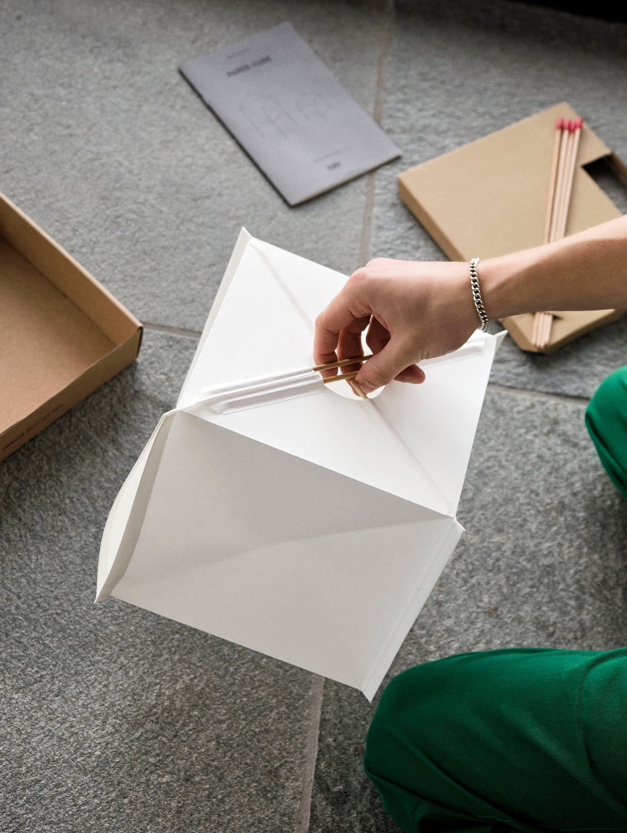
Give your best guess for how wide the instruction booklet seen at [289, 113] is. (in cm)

I'd put it at 12.9cm.

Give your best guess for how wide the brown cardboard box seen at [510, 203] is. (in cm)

I'd put it at 20.0cm.

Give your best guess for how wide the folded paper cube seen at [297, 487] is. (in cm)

I'd put it at 24.3cm.

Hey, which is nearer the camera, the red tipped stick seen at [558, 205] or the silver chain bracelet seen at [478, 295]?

It's the silver chain bracelet.

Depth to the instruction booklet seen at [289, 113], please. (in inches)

The depth is 41.5in.

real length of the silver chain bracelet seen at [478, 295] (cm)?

5.8cm or so.

